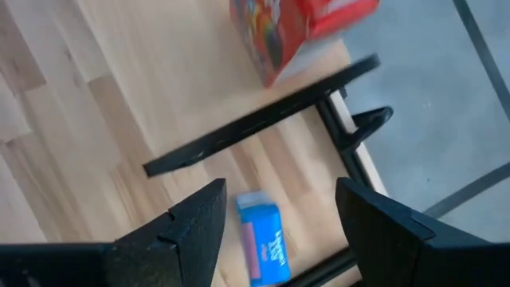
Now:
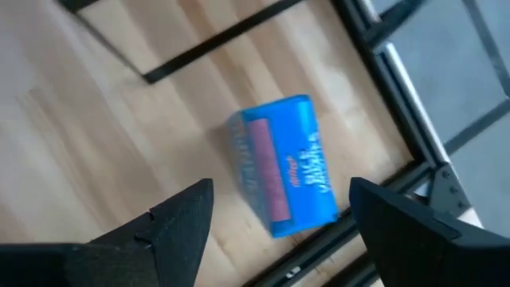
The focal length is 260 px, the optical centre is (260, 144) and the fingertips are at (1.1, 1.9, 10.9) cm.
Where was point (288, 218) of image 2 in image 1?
[259, 277]
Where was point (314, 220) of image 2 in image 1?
[274, 280]
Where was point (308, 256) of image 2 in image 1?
out of view
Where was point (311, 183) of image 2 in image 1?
[273, 260]
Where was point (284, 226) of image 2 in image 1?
[257, 282]
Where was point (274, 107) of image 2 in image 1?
[258, 213]
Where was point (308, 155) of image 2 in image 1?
[274, 244]
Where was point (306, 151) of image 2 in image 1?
[273, 241]
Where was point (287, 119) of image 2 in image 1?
[264, 223]
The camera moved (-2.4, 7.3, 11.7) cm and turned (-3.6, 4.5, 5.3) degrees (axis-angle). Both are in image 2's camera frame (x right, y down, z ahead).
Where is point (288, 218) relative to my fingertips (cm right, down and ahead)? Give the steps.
Same point in image 1: (259, 277)
Lens distortion: small
Corrected for the turn = (259, 277) rotated by (3.6, -4.5, -5.3) degrees = (250, 258)
Shift in y = 258 − 218 = 40 px
Pixels from centre = 258 − 144 = 114 px
Depth = (focal length × move down − pixels from centre × move ahead) ÷ shift = (260 × 7.3 − 114 × 11.7) ÷ 40 = (1898 − 1333.8) ÷ 40 = 564.2 ÷ 40 = 14.1 cm
Right of the camera = (x − centre x) × depth ÷ focal length = (288 − 260) × 14.1 ÷ 260 = 1.5 cm
Down from the camera = (y − centre y) × depth ÷ focal length = (218 − 144) × 14.1 ÷ 260 = 4.0 cm
From the fingertips = (right, down, depth) − fingertips = (1.5, 4.0, 14.1) − (1.1, 1.9, 10.9) = (0.4, 2.1, 3.2) cm
Between the fingers? no
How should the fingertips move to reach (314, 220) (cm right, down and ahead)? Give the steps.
Same point in image 1: (274, 280)
Lens distortion: small
Corrected for the turn = (274, 280) rotated by (3.6, -4.5, -5.3) degrees = (265, 259)
Shift in x = 265 − 314 = -49 px
Pixels from centre = 265 − 260 = 5 px
Depth = (focal length × move right − pixels from centre × move ahead) ÷ shift = (260 × (-2.4) − 5 × 11.7) ÷ (-49) = (-624 − 58.5) ÷ (-49) = -682.5 ÷ (-49) = 13.9 cm
Right of the camera = (x − centre x) × depth ÷ focal length = (314 − 260) × 13.9 ÷ 260 = 2.9 cm
Down from the camera = (y − centre y) × depth ÷ focal length = (220 − 144) × 13.9 ÷ 260 = 4.1 cm
From the fingertips = (right, down, depth) − fingertips = (2.9, 4.1, 13.9) − (1.1, 1.9, 10.9) = (1.8, 2.2, 3.0) cm
Between the fingers? no
